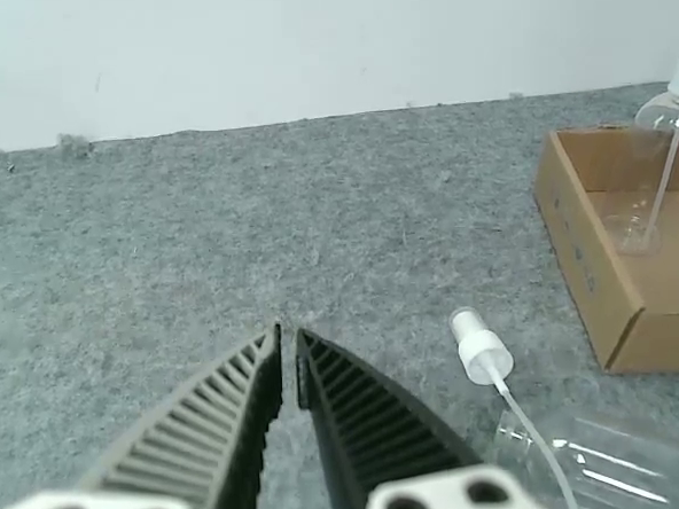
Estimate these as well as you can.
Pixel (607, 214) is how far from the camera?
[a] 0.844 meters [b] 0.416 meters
[b]
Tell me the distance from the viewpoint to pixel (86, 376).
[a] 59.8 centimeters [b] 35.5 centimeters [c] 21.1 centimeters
[b]
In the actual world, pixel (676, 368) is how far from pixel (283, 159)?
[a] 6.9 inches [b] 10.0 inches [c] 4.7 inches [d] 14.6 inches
[d]
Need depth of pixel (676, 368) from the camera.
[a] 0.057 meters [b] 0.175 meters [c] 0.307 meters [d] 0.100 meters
[c]
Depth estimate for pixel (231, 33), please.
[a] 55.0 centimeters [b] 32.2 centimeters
[a]
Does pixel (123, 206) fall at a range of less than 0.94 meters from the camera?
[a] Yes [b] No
[a]
